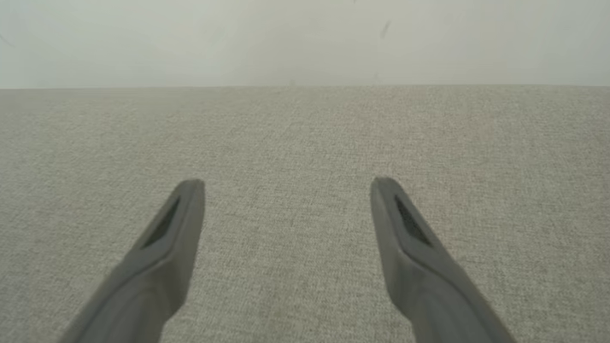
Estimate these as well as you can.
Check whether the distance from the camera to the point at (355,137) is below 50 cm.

yes

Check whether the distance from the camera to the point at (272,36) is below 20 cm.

no

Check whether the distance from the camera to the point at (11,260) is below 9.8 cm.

no

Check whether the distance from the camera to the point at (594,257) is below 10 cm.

no

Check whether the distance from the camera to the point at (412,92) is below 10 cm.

no

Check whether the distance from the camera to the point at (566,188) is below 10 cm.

no

